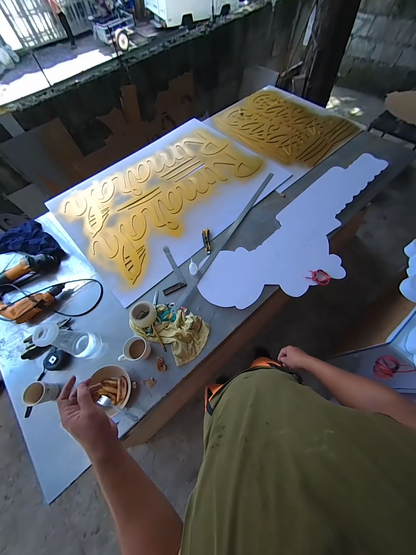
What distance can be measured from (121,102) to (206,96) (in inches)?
36.70

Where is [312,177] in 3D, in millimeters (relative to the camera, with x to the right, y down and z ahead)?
(620, -597, 1186)

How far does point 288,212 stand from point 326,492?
3.616 ft

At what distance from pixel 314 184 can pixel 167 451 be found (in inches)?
74.31

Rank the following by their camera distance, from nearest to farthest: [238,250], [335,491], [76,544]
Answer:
[335,491], [238,250], [76,544]

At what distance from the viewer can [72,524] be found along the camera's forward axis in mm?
1134

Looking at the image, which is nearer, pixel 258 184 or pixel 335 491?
pixel 335 491

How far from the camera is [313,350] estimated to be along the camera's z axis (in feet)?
4.909

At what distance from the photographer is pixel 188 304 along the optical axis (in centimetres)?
87.2

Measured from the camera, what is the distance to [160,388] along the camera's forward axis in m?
0.757

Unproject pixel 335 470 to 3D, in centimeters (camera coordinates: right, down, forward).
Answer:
(12.5, 18.9, 19.5)

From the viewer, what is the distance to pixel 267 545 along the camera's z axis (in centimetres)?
17.4

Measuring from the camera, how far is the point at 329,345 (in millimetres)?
1515

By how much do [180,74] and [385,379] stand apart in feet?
8.637

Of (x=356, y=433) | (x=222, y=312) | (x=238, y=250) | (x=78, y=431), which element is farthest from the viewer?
(x=238, y=250)

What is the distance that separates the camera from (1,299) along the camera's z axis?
94.8 centimetres

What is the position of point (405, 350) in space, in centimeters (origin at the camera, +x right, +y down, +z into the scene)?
(74.7, 27.4, 75.4)

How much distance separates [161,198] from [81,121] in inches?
43.42

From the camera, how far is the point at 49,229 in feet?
3.569

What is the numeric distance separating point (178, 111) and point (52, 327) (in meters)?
2.188

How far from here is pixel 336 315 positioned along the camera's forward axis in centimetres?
157.9

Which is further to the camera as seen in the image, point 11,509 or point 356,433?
point 11,509

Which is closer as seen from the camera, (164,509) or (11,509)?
(164,509)
